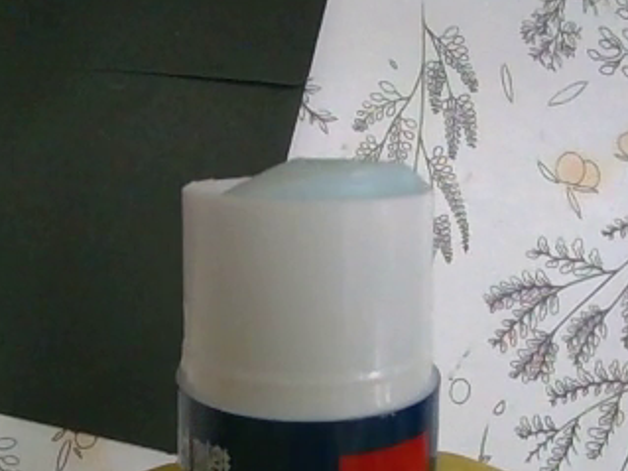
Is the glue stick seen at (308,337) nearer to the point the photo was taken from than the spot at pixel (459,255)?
yes

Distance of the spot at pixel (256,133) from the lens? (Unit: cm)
Approximately 19.5 centimeters.

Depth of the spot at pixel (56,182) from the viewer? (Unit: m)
Looks like 0.182 meters.

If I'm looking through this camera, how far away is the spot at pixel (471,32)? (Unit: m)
Roughly 0.213 meters from the viewpoint.

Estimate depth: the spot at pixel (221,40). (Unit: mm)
The depth is 196 millimeters.

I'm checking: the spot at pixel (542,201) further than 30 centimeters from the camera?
no

